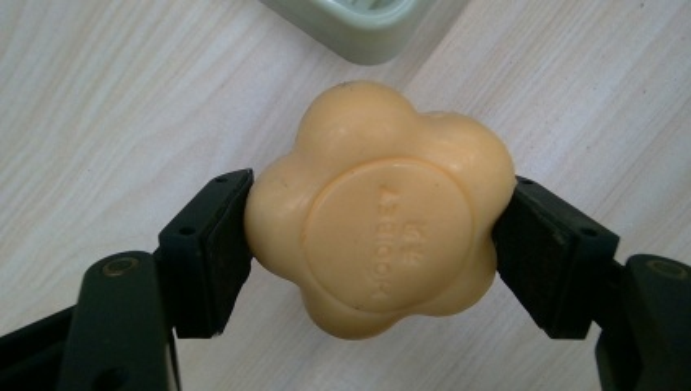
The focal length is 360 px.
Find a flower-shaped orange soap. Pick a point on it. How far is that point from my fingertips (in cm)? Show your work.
Where the fingertips would meet: pixel (377, 202), depth ≈ 11.2 cm
Flower-shaped orange soap: pixel (377, 204), depth ≈ 7.5 cm
Ahead = object depth - fingertip depth = 7.5 - 11.2 = -3.7 cm
Right of the fingertips ≈ -0.3 cm
Down from the fingertips ≈ 0.0 cm
Distance = √(ahead² + right² + down²) = √((-3.7)² + (-0.3)² + 0.0²) = 3.7 cm
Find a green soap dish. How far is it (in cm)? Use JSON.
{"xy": [364, 28], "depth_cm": 13.3}
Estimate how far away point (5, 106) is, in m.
0.170
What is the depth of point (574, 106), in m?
0.160
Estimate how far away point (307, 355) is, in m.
0.163
